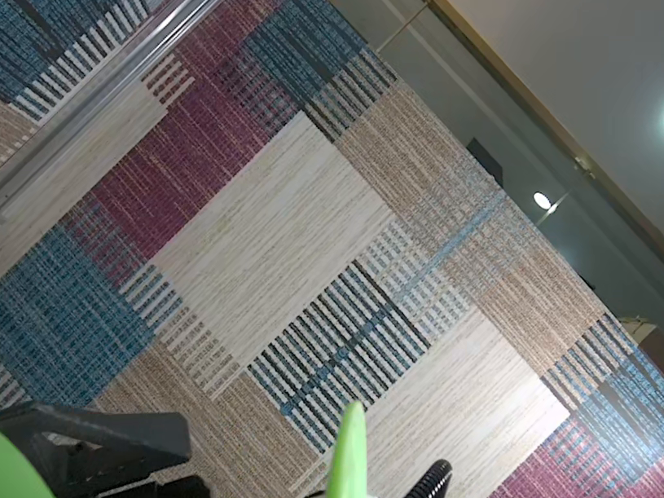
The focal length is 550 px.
Length of the straight line joining pixel (26, 91) and pixel (406, 261) (centimeters)?
=> approximately 54.8 centimeters
Estimate the distance between the camera and pixel (263, 199). Report lengths in centimeters.
=> approximately 81.4 centimeters
Measure the straight-line distance from pixel (282, 453) to pixel (353, 75). Report lengths in centimeters.
=> approximately 52.8 centimeters
what depth is pixel (26, 91) at
Report lengths in centimeters.
=> approximately 72.5 centimeters
Estimate the real-world distance between pixel (459, 402) and pixel (502, 264). Report lengths in centimeters.
=> approximately 19.5 centimeters
What depth does the camera see pixel (353, 75) at (centimeters)?
=> approximately 83.1 centimeters
Camera distance of pixel (406, 261) (centimeters)?
=> approximately 79.5 centimeters
